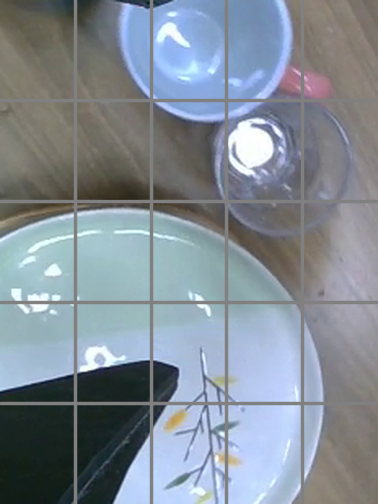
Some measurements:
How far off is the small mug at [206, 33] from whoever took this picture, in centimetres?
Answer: 32.7 cm
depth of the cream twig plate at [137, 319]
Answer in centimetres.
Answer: 32.6 cm
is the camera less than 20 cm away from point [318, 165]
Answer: no
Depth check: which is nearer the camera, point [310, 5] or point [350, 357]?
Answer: point [310, 5]
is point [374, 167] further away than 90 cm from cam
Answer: no
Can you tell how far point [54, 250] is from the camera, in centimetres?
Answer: 31.5 cm
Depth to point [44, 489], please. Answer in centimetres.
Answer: 8.7 cm
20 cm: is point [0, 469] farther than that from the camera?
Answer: no
